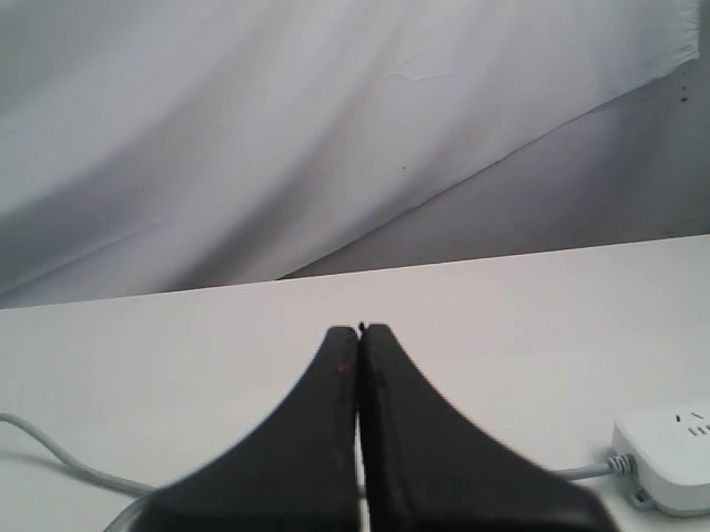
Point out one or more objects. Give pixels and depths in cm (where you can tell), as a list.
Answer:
- power strip [671, 457]: 33.8 cm
- cord [53, 446]

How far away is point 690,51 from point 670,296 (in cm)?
48.2

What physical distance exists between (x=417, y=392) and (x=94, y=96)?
745 millimetres

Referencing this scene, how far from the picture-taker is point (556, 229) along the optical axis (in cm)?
93.3

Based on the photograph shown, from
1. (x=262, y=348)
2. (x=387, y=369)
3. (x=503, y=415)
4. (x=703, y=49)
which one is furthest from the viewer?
(x=703, y=49)

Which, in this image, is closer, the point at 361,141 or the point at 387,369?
the point at 387,369

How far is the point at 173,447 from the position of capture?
429 mm

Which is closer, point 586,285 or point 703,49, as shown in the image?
point 586,285

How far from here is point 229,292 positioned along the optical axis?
26.84 inches

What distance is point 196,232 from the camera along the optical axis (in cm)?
80.2

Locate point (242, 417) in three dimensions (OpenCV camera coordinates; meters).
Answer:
(-0.092, 0.146, 0.455)

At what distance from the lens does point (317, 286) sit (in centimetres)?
68.0

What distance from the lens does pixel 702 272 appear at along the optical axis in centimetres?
63.9

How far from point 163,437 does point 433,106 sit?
1.926ft

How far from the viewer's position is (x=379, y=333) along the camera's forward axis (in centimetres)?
11.4

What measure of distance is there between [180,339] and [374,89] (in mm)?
441

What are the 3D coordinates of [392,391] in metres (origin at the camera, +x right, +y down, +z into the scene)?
(0.006, 0.024, 0.087)

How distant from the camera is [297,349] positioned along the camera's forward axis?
54.6 cm
